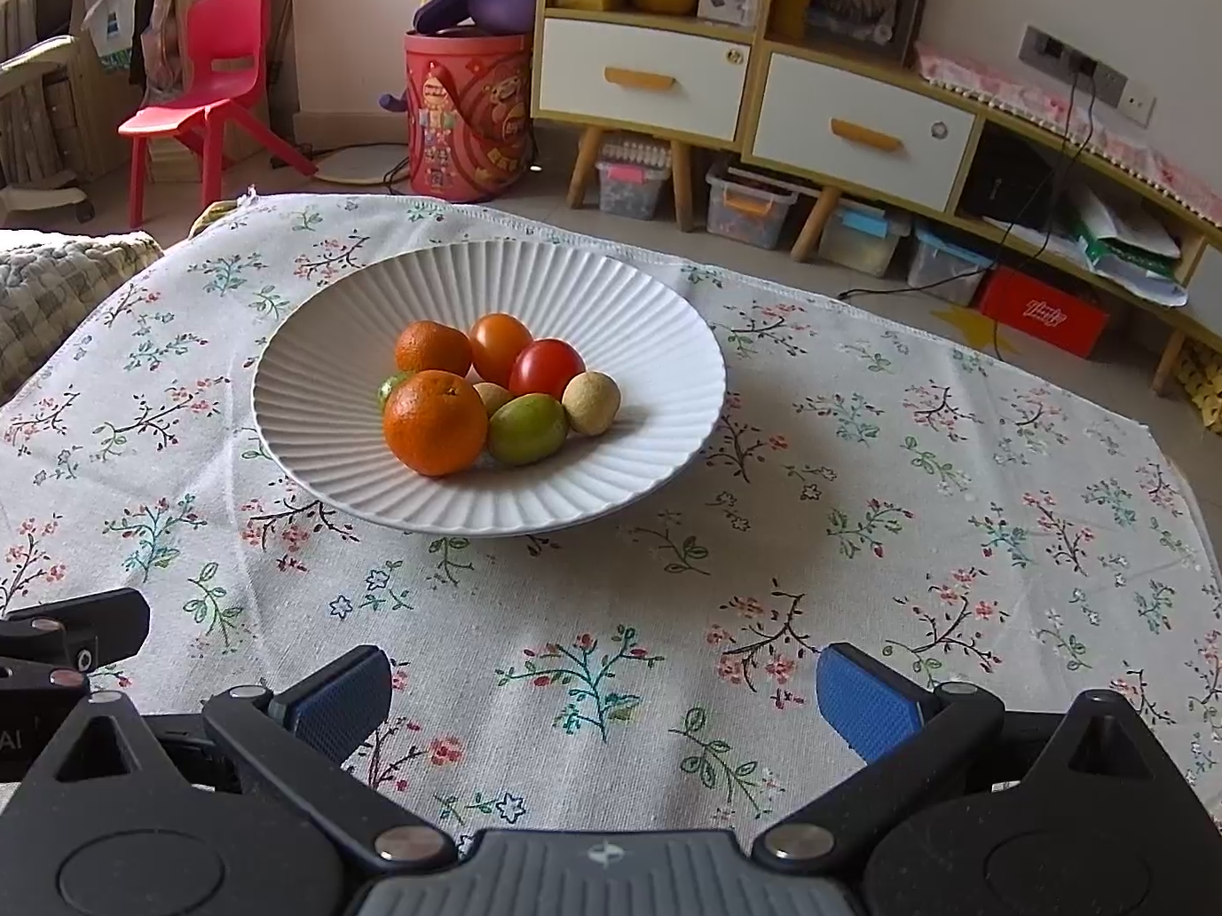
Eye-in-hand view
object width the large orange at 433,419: 4.0cm.
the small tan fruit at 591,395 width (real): 2.4cm.
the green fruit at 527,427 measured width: 3.3cm.
